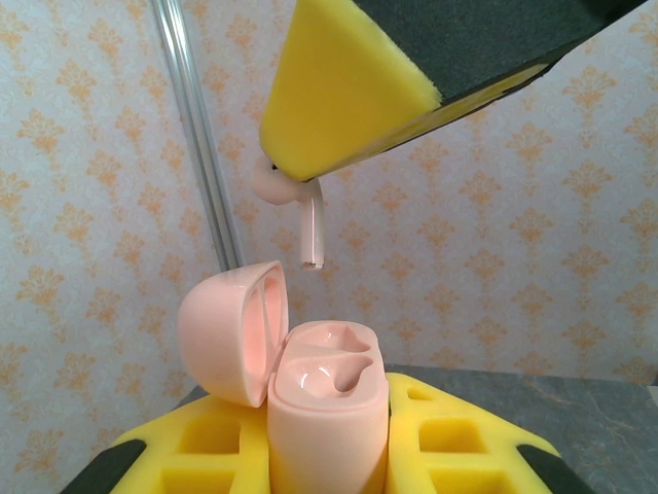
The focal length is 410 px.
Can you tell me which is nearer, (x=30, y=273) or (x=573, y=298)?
(x=30, y=273)

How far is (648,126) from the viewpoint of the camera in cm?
51.8

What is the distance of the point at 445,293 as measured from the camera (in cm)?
69.4

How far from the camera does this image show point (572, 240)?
1.946ft

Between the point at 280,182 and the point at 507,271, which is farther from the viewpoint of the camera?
the point at 507,271

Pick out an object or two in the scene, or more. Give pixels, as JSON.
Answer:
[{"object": "pink charging case", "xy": [327, 412]}]

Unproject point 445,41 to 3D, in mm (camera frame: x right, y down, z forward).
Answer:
(21, -36, 70)

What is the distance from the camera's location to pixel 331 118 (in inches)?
3.21

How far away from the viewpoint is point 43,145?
51.0 centimetres

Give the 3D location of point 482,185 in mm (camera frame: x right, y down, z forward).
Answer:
(242, -95, 615)

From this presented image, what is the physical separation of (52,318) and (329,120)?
0.567 metres

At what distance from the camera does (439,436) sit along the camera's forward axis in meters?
0.073

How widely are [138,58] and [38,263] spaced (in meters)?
0.365

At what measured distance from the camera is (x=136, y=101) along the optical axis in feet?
2.110

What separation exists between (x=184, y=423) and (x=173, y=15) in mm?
787

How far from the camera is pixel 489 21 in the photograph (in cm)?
7.0

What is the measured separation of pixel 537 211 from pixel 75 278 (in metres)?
0.662
